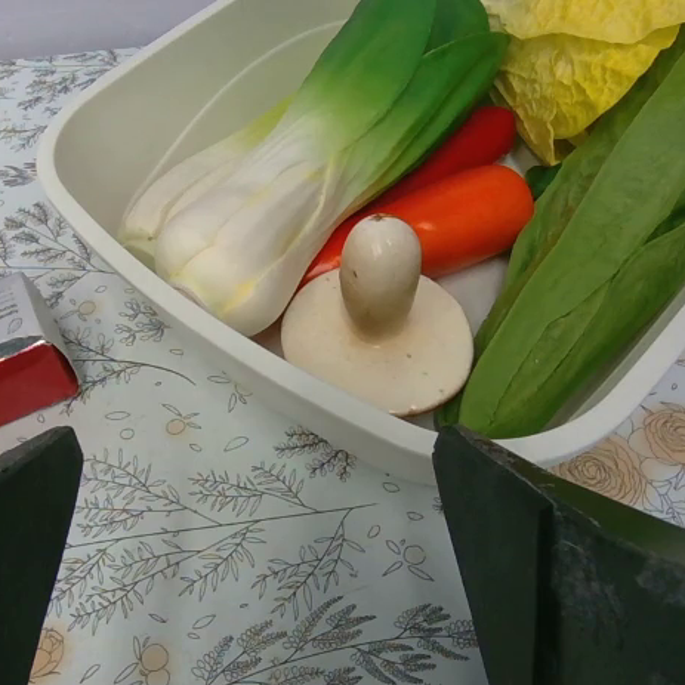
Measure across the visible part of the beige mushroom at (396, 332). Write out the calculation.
Real size ~ 7.6 cm
Opposite edges: (325, 273), (460, 386)
Apparent size = sqrt((460 - 325)**2 + (386 - 273)**2) = 176 px
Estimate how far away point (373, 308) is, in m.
0.242
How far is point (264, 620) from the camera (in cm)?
24.1
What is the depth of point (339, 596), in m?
0.244
